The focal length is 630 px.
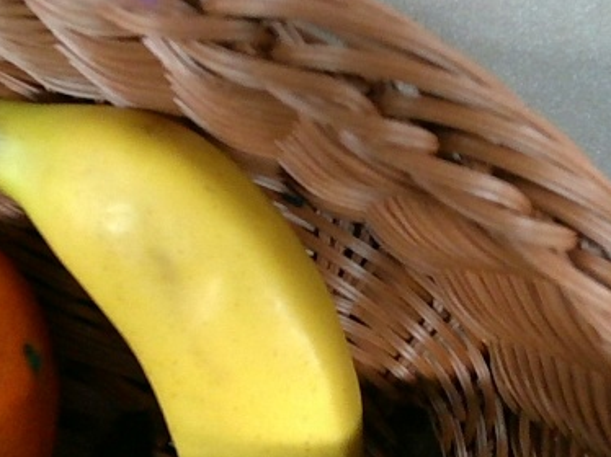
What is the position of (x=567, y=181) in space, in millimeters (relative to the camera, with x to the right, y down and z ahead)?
(33, -6, 79)

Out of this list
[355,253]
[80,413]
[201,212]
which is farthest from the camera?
[80,413]

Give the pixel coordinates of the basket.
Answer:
(446, 208)

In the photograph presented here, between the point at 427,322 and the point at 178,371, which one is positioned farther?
the point at 427,322

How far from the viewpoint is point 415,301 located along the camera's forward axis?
147 millimetres

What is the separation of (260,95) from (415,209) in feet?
0.11

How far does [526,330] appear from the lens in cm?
11.4

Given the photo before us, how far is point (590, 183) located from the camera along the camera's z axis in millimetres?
80

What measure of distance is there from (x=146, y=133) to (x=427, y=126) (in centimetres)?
5.4

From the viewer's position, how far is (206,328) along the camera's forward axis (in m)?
0.11

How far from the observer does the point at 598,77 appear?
138mm

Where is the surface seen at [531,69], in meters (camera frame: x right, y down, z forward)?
(0.051, -0.036, 0.139)

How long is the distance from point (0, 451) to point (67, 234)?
4.3cm

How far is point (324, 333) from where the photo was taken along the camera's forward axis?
114 millimetres

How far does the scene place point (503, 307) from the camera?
11.4 centimetres

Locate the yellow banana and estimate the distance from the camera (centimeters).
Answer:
(201, 304), 11.0 centimeters

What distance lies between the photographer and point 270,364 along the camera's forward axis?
111 millimetres

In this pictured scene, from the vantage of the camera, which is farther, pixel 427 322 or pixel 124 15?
pixel 427 322

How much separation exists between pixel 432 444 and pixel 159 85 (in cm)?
9.2
